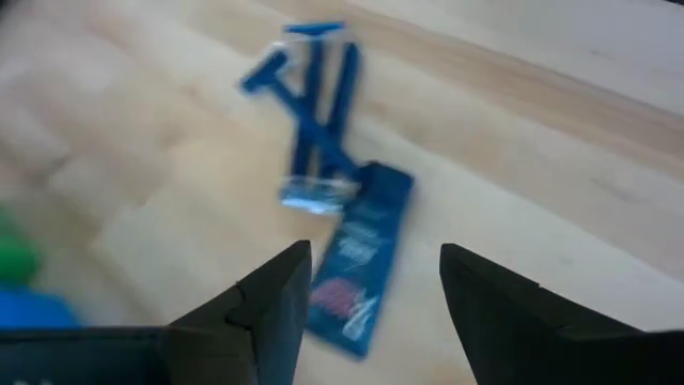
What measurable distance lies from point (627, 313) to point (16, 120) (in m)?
0.46

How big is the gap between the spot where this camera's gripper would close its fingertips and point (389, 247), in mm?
71

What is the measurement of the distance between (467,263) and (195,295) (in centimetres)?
18.6

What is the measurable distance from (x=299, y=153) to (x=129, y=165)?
139mm

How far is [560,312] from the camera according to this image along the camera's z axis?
0.06 meters

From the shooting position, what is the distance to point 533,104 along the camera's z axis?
196 millimetres

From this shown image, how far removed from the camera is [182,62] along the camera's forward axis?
271 millimetres

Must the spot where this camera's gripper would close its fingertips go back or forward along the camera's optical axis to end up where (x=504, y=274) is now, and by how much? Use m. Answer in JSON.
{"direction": "back", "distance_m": 0.029}

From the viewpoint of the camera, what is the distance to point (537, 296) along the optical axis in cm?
7.0

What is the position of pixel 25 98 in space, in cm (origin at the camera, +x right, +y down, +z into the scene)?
(-28.7, -8.7, 30.7)

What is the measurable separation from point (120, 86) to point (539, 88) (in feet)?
1.02

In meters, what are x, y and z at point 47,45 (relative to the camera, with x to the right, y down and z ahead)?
(-0.277, -0.140, 0.319)

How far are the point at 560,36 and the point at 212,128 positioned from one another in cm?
23.1

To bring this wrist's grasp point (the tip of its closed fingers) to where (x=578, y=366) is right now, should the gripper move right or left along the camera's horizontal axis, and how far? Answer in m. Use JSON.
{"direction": "right", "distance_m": 0.025}

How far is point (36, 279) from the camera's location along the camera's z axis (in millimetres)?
252

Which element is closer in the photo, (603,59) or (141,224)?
(603,59)

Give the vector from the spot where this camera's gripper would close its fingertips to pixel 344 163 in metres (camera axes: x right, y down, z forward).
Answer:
(-0.010, -0.037, 0.086)

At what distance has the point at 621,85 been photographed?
187 millimetres

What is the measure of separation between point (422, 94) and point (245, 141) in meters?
0.12

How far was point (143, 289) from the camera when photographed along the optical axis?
0.23 metres

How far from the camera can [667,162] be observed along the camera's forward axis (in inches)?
6.79

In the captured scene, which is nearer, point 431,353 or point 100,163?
point 431,353

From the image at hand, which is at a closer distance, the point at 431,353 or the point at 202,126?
the point at 431,353

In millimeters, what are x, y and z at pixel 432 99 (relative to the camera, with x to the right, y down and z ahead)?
(53, -59, 211)

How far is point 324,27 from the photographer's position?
0.767 ft
